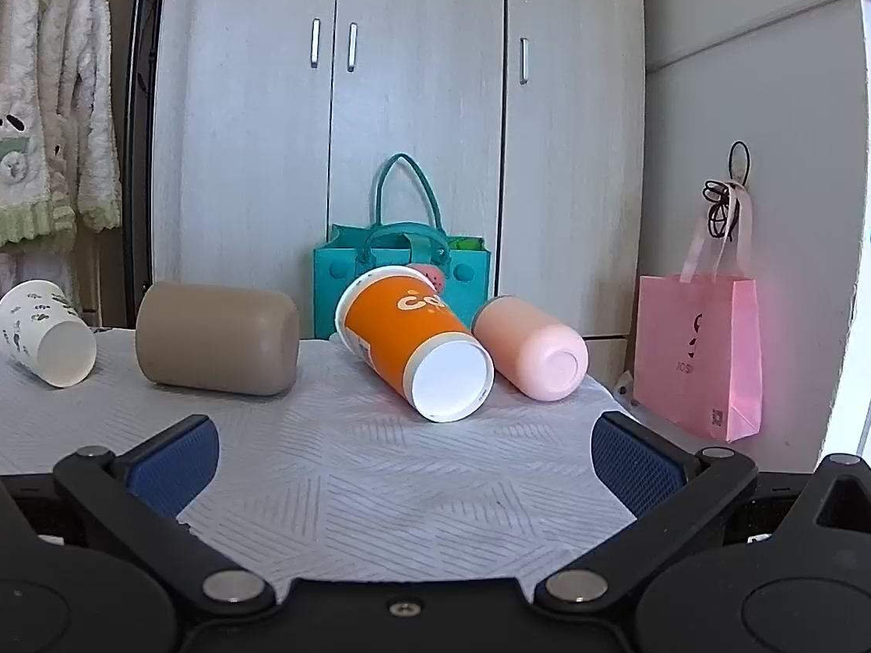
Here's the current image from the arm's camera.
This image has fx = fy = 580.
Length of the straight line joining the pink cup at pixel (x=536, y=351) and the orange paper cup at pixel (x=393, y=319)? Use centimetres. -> My estimate is 10.3 centimetres.
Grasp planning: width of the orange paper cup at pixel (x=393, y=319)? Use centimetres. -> Probably around 6.6 centimetres.
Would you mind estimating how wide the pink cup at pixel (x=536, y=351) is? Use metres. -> Something like 0.055 metres.
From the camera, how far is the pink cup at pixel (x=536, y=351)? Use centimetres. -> That's 40.2 centimetres.
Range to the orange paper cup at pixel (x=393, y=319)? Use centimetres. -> Depth: 40.9 centimetres.
